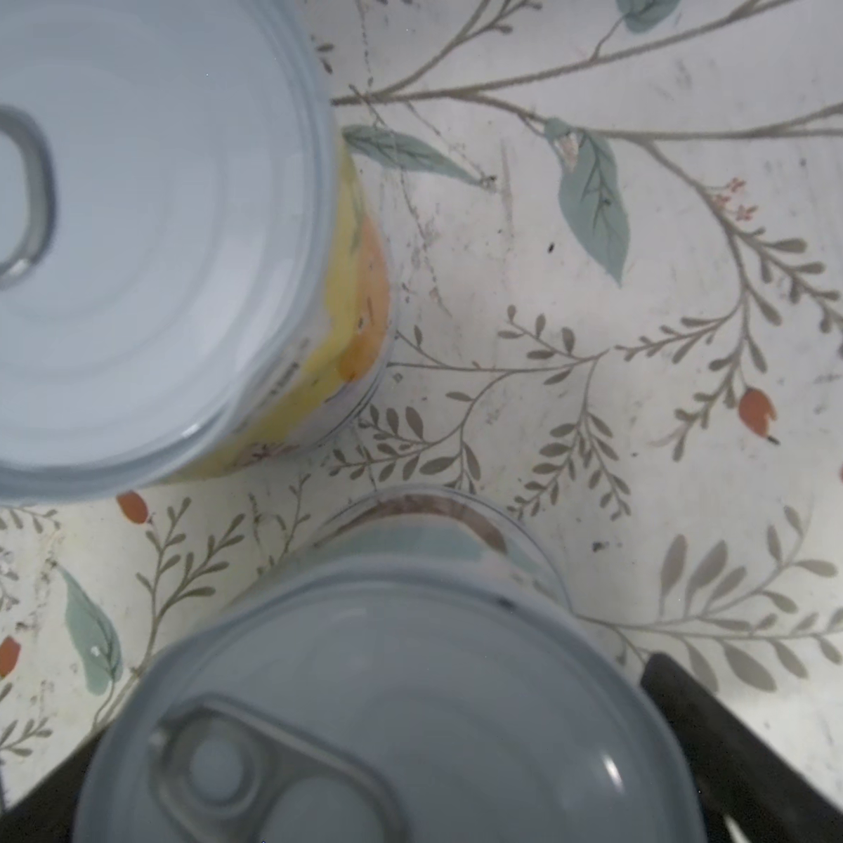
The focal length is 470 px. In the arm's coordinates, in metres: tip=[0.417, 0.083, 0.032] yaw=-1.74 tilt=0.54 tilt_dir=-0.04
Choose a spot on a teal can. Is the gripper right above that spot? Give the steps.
Teal can: at (383, 715)
Where the gripper would land: (422, 681)
Error right in the picture ~ -0.001 m
Error up in the picture ~ 0.014 m, ignoring height (the point only appears below the landing spot because of the viewpoint)
Picture right, in the arm's axes = (cos(yaw), sin(yaw)) = (cos(-1.74), sin(-1.74)) = (-0.168, -0.986)
Picture up, in the arm's axes = (-sin(yaw), cos(yaw)) = (0.986, -0.168)
Move = error right * picture right + error up * picture up = -0.001 * (-0.168, -0.986) + 0.014 * (0.986, -0.168) = (0.014, -0.001) m
Target = tip + move = (0.417, 0.083) + (0.014, -0.001) = (0.431, 0.082) m
Distance to move = sqrt(0.014**2 + (-0.001)**2) = 0.014 m
Lined up (within 0.02 m)? 0.014 < 0.02, so yes
